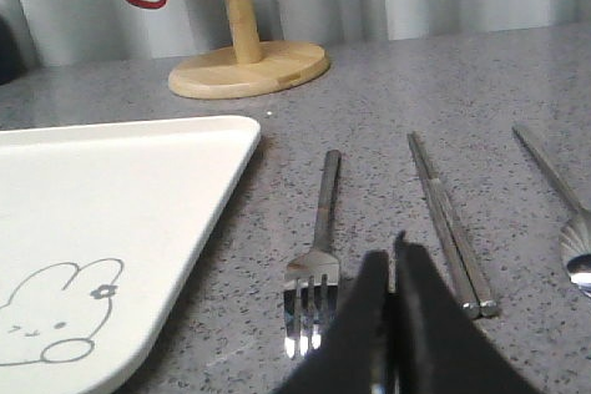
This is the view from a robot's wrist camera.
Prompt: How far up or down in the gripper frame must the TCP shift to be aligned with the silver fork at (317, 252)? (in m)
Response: 0.080 m down

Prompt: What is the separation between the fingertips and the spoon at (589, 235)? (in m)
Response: Approx. 0.192 m

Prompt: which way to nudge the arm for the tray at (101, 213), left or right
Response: Left

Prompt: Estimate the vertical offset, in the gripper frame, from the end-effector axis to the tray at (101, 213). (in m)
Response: 0.101 m down

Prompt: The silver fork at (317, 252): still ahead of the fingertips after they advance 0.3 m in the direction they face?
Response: No

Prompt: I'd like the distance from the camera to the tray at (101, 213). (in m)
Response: Approx. 0.354 m

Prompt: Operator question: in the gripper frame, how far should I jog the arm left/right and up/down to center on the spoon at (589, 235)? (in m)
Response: 0.090 m right, 0.077 m down

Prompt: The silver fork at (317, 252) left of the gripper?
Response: Yes

